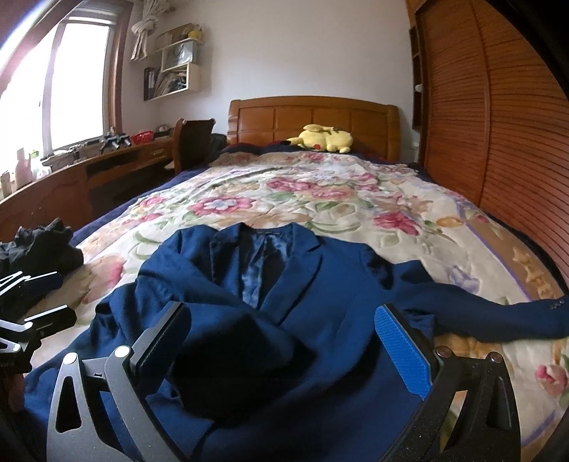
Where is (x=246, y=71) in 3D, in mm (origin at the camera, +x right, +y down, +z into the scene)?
(-329, -1496, 1483)

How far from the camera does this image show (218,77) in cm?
152.8

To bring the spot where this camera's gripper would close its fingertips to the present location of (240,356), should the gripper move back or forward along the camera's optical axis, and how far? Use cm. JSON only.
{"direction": "forward", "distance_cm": 7.0}

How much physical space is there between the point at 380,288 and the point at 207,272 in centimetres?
26.3

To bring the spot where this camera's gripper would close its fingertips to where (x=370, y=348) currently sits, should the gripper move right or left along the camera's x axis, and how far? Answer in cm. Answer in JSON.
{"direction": "right", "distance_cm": 9.3}

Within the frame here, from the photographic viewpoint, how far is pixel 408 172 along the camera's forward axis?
1.143 m

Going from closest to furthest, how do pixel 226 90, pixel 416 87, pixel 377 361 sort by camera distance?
1. pixel 377 361
2. pixel 416 87
3. pixel 226 90

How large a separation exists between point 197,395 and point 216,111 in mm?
2118

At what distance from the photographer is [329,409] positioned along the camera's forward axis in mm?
155

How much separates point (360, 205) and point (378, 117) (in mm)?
1313

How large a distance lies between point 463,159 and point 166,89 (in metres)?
2.336

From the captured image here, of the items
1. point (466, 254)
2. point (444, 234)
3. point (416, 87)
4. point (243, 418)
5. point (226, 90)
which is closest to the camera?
point (243, 418)

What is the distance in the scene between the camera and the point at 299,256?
388 millimetres

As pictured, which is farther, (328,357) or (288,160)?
(288,160)

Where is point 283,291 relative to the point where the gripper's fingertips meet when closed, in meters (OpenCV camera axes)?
(-0.001, 0.033, 0.183)

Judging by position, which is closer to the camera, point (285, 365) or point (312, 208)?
point (285, 365)

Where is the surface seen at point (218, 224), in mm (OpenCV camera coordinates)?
(-162, -47, 535)

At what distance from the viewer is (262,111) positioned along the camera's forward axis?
1.596 meters

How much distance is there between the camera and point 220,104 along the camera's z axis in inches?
65.33

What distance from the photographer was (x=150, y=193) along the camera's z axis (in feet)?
2.752

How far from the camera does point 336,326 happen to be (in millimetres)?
253

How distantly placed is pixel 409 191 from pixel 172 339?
0.921 meters

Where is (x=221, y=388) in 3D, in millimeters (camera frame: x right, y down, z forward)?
(-57, 133, 163)

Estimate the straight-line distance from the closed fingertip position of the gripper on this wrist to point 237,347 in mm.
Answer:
112

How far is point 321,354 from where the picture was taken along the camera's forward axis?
21.9cm

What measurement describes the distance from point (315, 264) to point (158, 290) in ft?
0.826

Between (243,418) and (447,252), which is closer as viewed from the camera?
(243,418)
